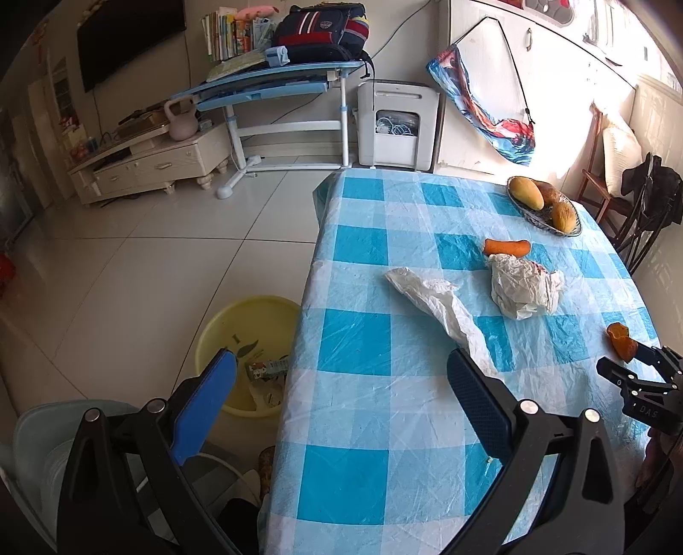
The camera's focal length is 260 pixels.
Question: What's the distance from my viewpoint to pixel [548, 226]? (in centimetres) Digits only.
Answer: 27.5

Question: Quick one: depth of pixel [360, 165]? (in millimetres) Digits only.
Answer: 1240

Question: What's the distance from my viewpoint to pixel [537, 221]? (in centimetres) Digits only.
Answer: 28.2

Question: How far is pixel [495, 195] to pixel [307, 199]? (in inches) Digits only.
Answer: 35.1

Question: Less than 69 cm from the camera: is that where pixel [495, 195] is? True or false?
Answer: true

